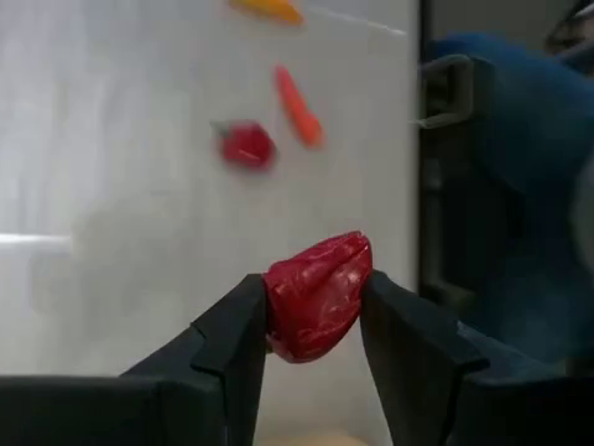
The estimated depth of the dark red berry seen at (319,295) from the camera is 9.9 cm.
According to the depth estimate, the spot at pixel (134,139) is 22.5 cm from the camera.
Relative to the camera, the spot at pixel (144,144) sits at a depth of 22.8 cm.
